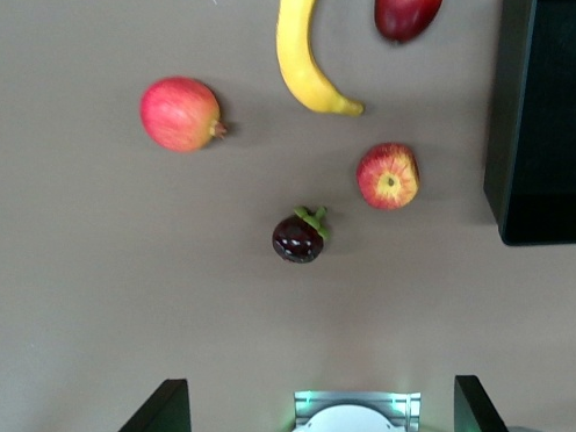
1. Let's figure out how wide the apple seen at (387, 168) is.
2.6 inches.
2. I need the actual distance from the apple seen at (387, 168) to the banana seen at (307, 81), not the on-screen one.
4.8 inches.
